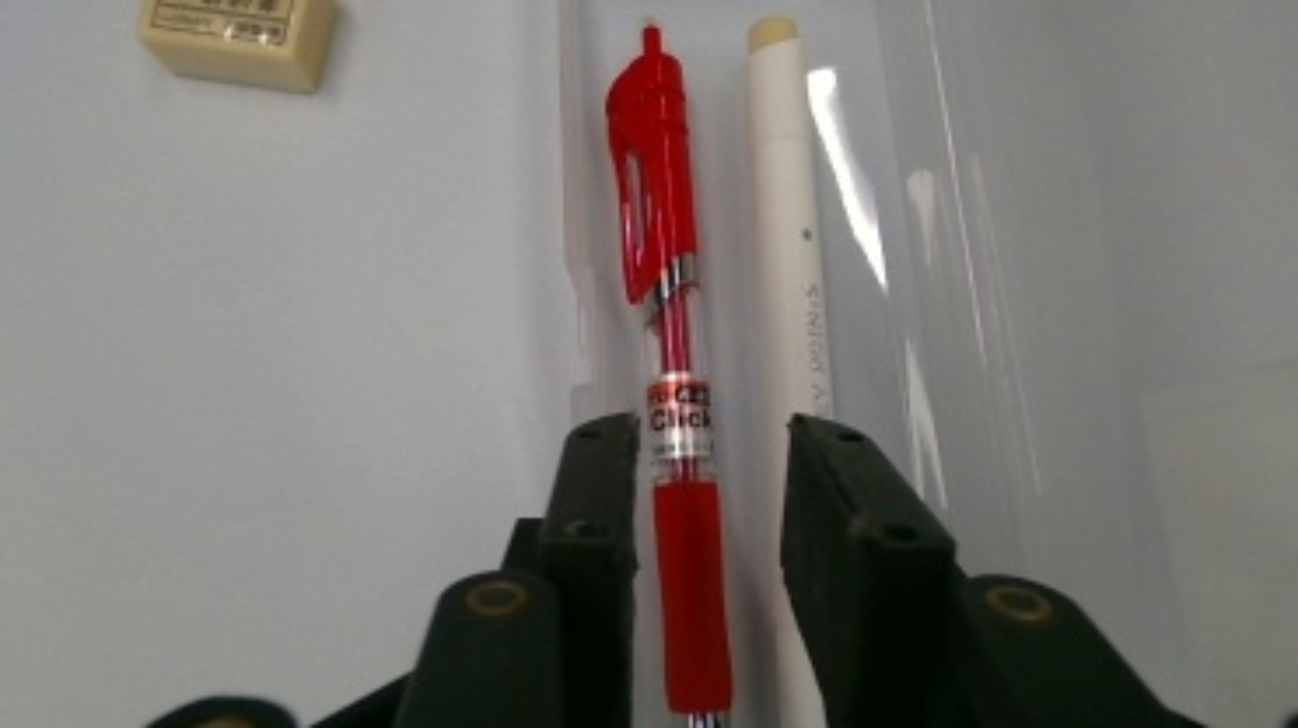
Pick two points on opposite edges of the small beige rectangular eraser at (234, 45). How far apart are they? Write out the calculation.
Physical size ≈ 3.5 cm
Opposite edges: (145, 45), (327, 45)
Size in pixels = 327 - 145 = 182 px
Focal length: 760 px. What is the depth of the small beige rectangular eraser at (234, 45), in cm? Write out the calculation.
Distance from the camera = focal length * physical size / size in pixels = 760 * 3.5 / 182 = 14.6 cm
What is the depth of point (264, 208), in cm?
15.5
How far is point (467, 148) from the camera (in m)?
0.16
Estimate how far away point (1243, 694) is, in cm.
9.7
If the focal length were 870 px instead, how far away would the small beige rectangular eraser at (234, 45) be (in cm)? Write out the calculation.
Distance from the camera = focal length * physical size / size in pixels = 870 * 3.5 / 182 = 16.7 cm
